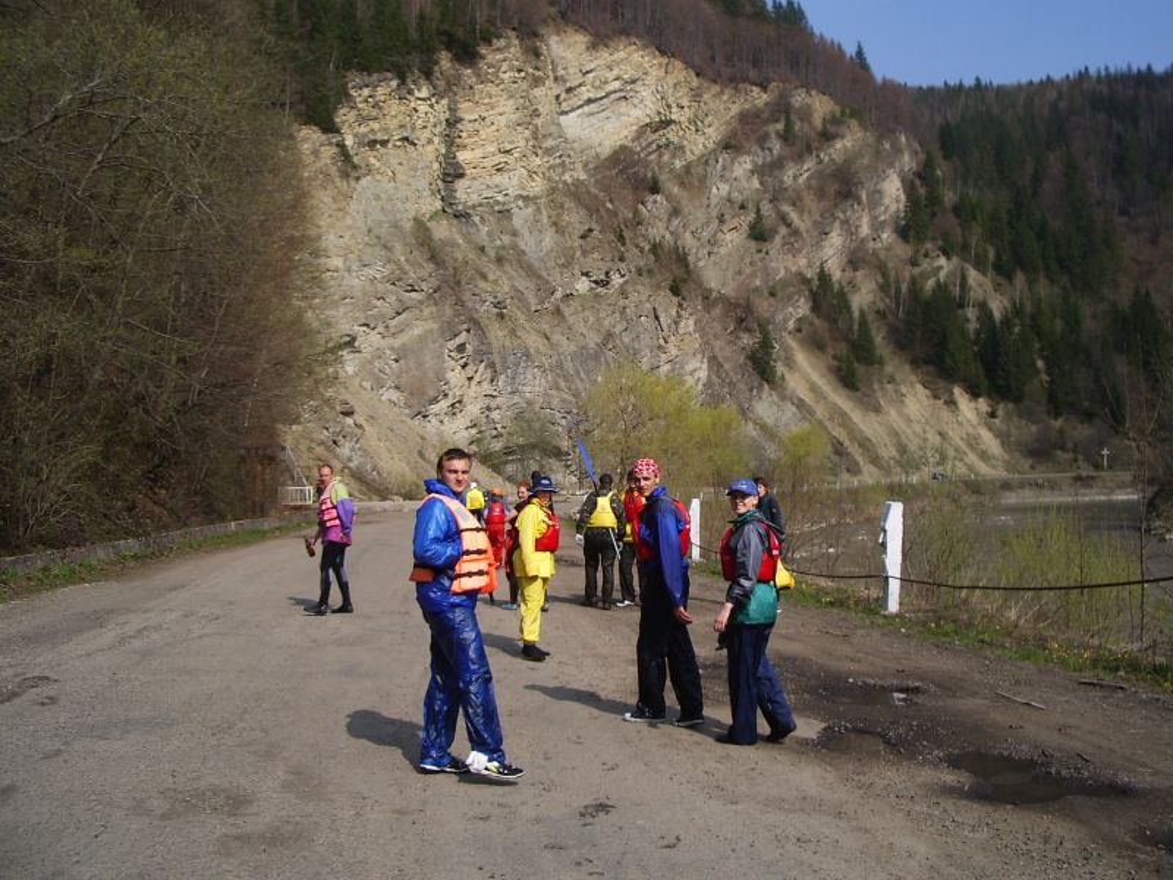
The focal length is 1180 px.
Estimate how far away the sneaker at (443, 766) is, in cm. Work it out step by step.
Opposite edges: (418, 764), (467, 766)
True size parallel to the image plane ≈ 27.2 cm
Size in the image = √((467 - 418)² + (766 - 764)²) = 49 px
Distance = focal length · true size / size in the image = 1180 · 27.2 / 49 = 655.0 cm
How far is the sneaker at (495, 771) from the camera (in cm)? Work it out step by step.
Opposite edges: (467, 766), (523, 774)
True size parallel to the image plane ≈ 30.4 cm
Size in the image = √((523 - 467)² + (774 - 766)²) = 57 px
Distance = focal length · true size / size in the image = 1180 · 30.4 / 57 = 629.3 cm
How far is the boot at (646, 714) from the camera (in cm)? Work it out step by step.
Opposite edges: (624, 712), (665, 716)
True size parallel to the image plane ≈ 28.3 cm
Size in the image = √((665 - 624)² + (716 - 712)²) = 41 px
Distance = focal length · true size / size in the image = 1180 · 28.3 / 41 = 814.5 cm
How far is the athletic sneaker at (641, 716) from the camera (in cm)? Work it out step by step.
Opposite edges: (623, 714), (665, 718)
True size parallel to the image plane ≈ 28.6 cm
Size in the image = √((665 - 623)² + (718 - 714)²) = 42 px
Distance = focal length · true size / size in the image = 1180 · 28.6 / 42 = 803.5 cm
